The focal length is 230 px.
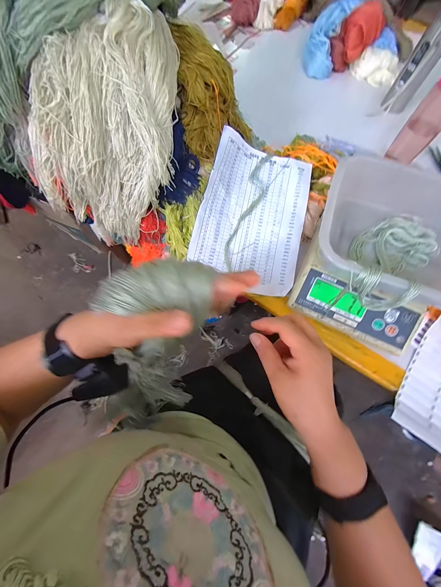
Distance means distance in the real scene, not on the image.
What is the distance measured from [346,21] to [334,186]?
73.0cm

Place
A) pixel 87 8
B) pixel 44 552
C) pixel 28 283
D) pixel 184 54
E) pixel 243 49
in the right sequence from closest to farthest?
pixel 44 552 < pixel 87 8 < pixel 184 54 < pixel 243 49 < pixel 28 283

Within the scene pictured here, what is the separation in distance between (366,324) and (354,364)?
2.92 inches

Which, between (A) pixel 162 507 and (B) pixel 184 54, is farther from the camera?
(B) pixel 184 54

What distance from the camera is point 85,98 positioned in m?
0.327

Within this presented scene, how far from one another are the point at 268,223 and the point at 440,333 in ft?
1.204

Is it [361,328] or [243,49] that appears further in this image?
[243,49]

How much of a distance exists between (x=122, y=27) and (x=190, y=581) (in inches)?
22.47

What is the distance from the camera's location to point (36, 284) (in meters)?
1.087

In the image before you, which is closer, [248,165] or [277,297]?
[277,297]

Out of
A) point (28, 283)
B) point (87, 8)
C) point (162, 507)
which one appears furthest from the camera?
point (28, 283)

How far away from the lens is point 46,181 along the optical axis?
371 millimetres

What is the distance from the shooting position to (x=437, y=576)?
74.5cm

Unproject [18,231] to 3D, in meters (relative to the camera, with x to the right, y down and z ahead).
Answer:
(-1.050, -0.324, 1.211)

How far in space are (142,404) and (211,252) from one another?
32.9 centimetres

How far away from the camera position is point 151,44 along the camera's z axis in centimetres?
32.0

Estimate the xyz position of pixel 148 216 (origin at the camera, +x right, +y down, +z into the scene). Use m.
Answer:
(-0.134, -0.143, 0.432)

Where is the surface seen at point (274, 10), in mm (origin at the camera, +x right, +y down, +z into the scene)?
(176, -930, 763)

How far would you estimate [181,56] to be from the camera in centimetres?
35.4

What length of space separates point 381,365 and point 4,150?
737 millimetres

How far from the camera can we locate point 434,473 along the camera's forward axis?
0.916 metres

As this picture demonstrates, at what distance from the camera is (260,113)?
0.864m

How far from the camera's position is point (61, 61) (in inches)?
12.13
